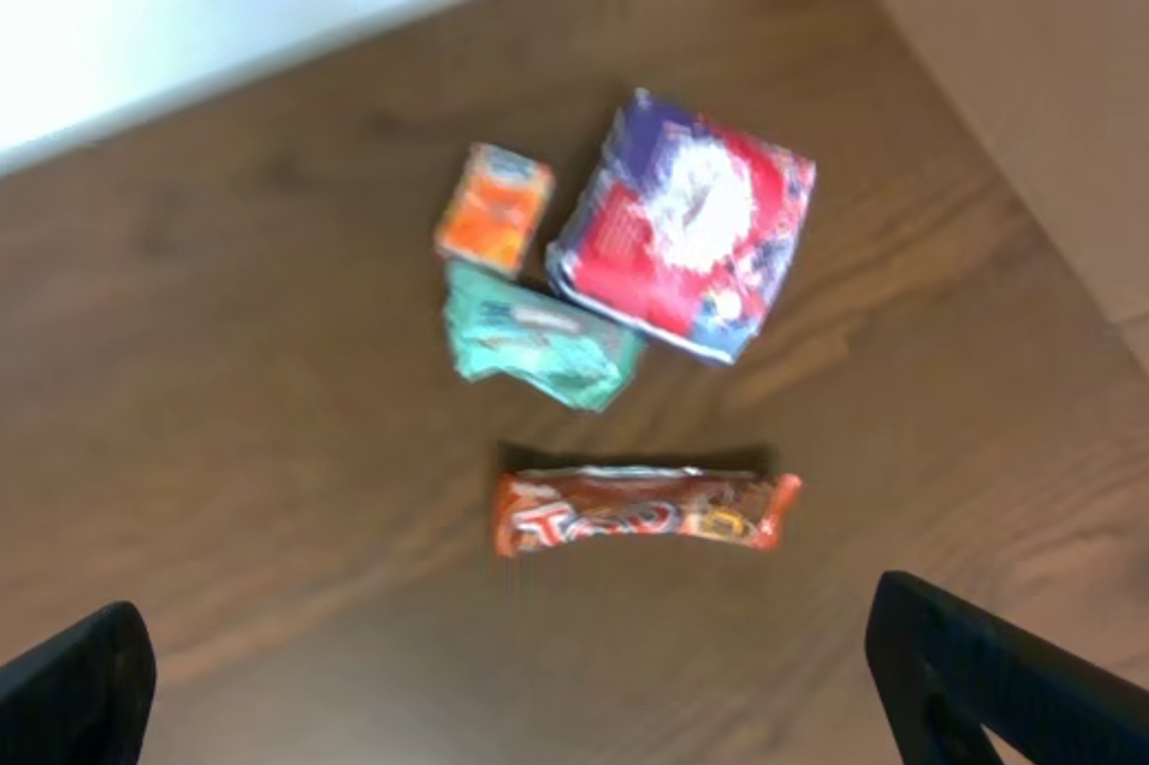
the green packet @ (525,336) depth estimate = 16.4 inches
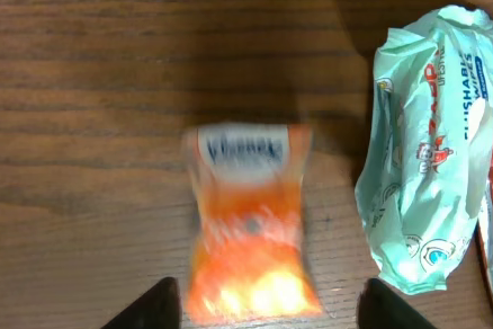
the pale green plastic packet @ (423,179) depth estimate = 5.3 inches
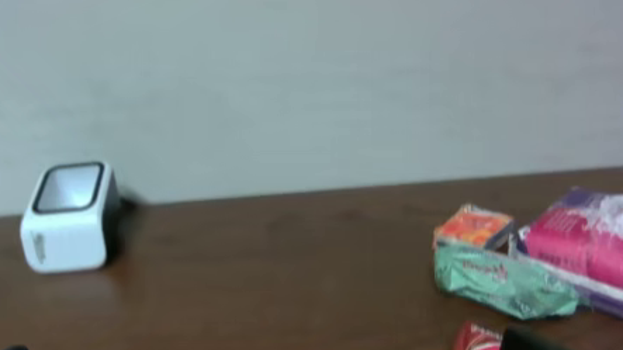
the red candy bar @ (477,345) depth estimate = 12.3 inches
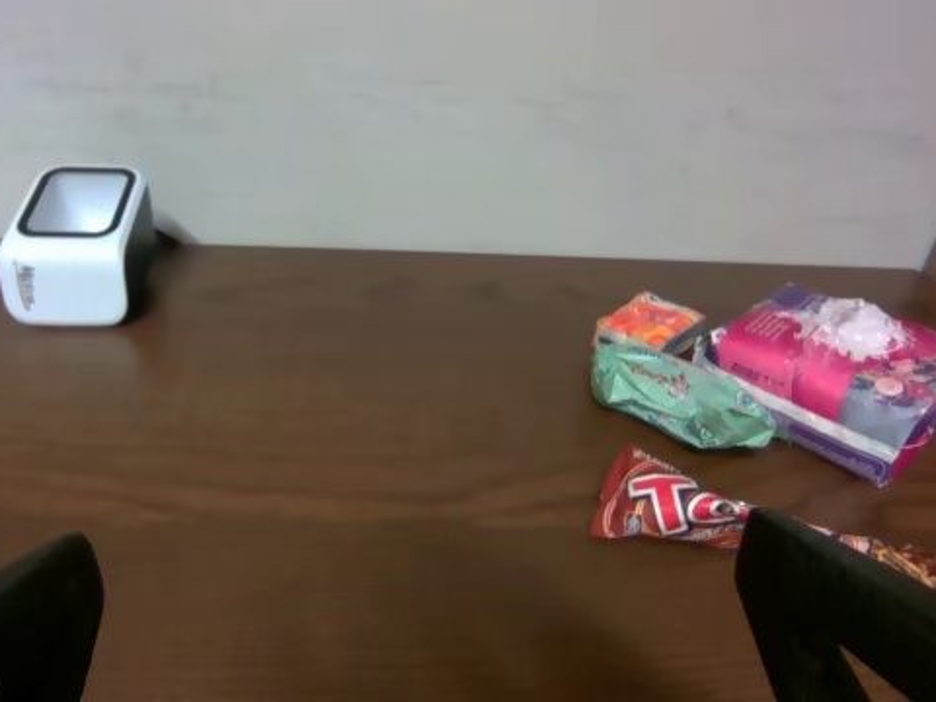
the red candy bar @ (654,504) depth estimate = 12.1 inches
